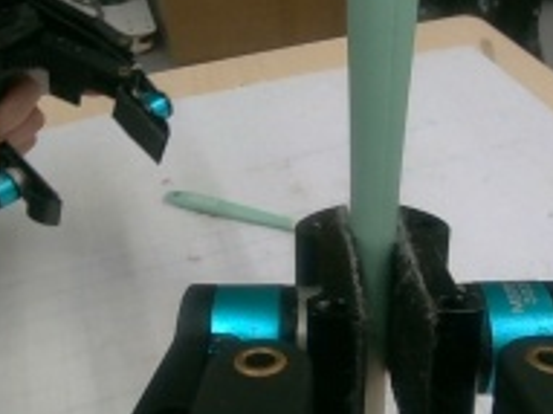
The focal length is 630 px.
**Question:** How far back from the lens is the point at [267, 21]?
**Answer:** Approximately 202.5 cm.

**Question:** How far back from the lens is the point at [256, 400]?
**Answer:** Approximately 6.2 cm.

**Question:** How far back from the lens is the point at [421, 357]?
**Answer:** Approximately 8.1 cm.

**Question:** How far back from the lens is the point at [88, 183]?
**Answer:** Approximately 53.1 cm.

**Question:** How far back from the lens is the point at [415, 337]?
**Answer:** Approximately 8.2 cm.

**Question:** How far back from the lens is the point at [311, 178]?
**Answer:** Approximately 52.1 cm.

